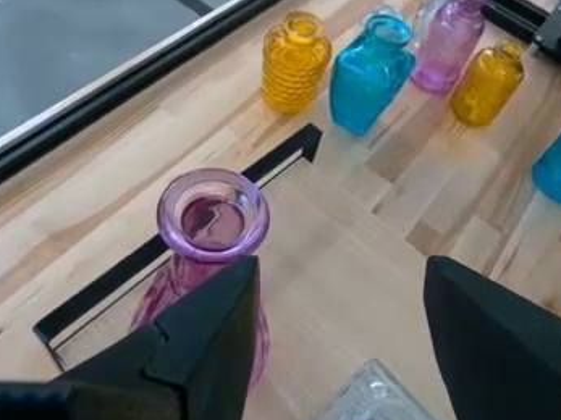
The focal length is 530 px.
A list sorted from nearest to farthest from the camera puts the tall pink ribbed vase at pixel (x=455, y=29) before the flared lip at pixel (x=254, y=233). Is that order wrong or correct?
Wrong
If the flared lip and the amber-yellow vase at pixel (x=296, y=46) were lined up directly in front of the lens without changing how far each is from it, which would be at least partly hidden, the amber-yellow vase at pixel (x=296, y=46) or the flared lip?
The amber-yellow vase
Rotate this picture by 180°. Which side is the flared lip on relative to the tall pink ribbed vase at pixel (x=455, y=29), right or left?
Right
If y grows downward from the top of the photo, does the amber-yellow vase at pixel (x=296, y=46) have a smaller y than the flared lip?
Yes
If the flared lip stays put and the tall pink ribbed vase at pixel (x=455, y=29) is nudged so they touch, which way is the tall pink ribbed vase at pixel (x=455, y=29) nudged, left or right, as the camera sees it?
Left
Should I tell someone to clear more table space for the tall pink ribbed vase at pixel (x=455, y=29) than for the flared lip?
Yes
